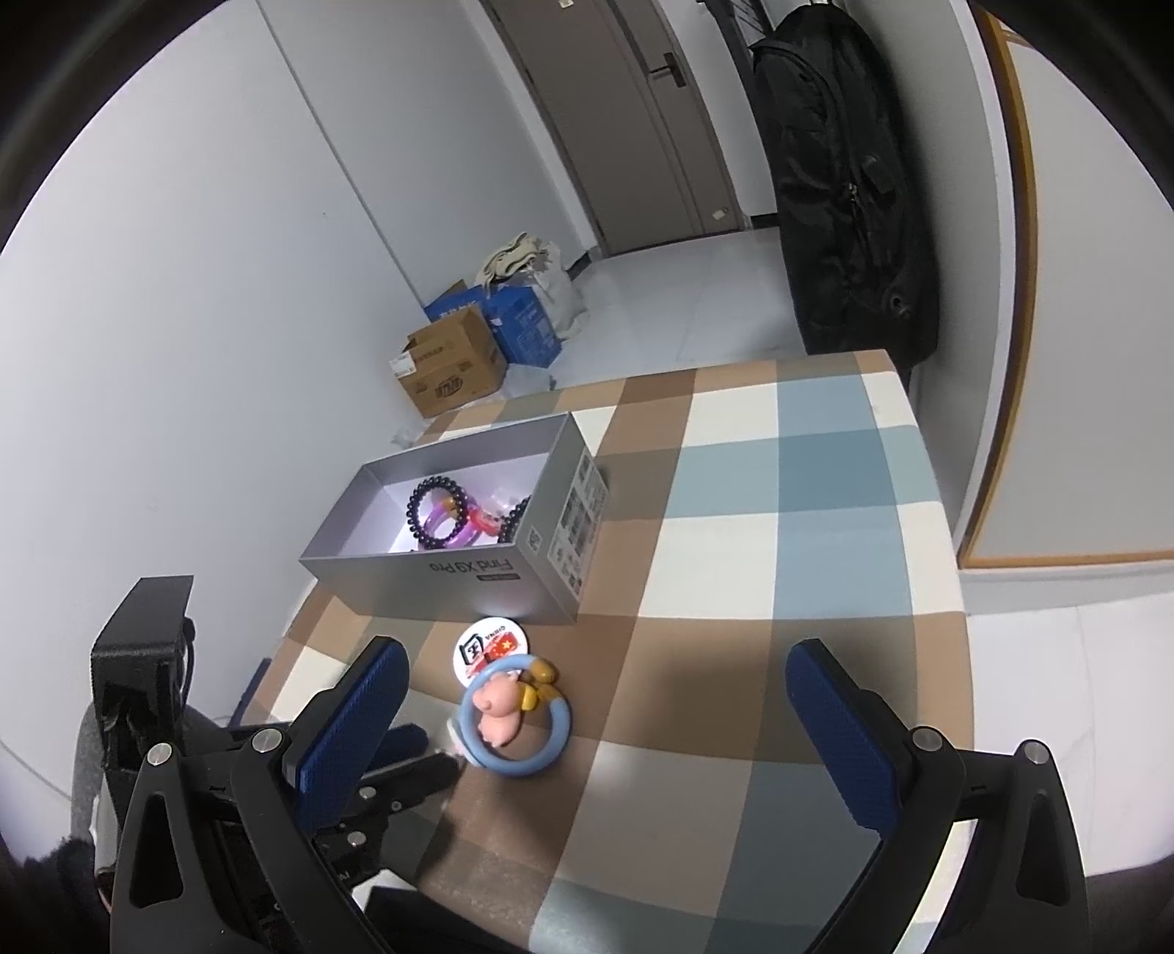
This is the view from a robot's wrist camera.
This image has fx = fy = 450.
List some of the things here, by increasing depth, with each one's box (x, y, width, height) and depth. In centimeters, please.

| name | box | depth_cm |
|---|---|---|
| round white badge | [452, 617, 77, 71] | 22.1 |
| black bead bracelet | [406, 476, 63, 74] | 29.8 |
| gray phone box | [301, 414, 307, 210] | 30.3 |
| purple bracelet | [422, 497, 59, 51] | 31.7 |
| brown cardboard box | [391, 305, 115, 113] | 112.5 |
| white plastic bag | [390, 420, 36, 31] | 121.1 |
| white plastic bag | [461, 364, 94, 44] | 124.4 |
| blue cardboard box | [425, 285, 136, 83] | 133.6 |
| white plastic bag | [511, 240, 75, 100] | 155.9 |

